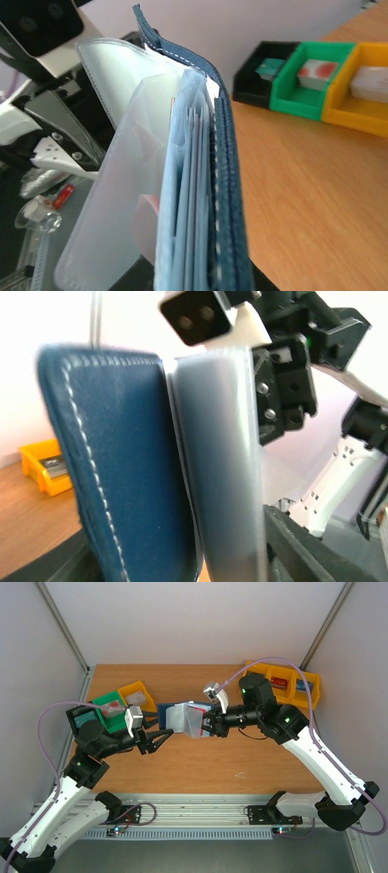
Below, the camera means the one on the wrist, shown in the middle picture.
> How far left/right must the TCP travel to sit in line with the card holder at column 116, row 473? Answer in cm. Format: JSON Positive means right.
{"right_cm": -1.8}
